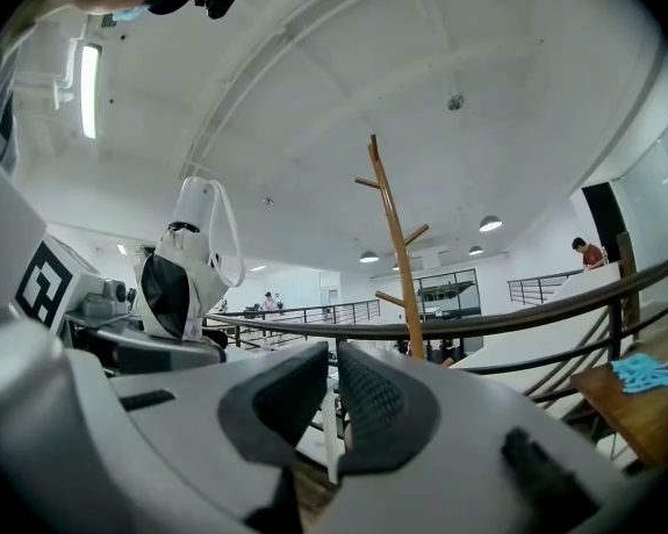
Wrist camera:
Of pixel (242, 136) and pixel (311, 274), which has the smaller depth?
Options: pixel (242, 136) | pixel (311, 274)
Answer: pixel (242, 136)
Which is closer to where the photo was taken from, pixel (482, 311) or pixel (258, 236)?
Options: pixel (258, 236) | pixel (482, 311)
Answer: pixel (258, 236)
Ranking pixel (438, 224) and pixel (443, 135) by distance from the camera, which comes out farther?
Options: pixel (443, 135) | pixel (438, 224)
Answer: pixel (438, 224)
